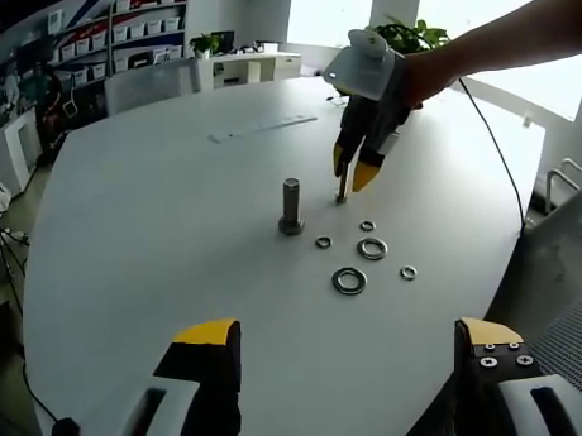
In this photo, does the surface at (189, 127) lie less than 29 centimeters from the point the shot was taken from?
No
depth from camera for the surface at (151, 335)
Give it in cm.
22
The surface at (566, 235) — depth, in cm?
21
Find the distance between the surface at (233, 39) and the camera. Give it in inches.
155
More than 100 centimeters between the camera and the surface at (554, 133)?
Yes
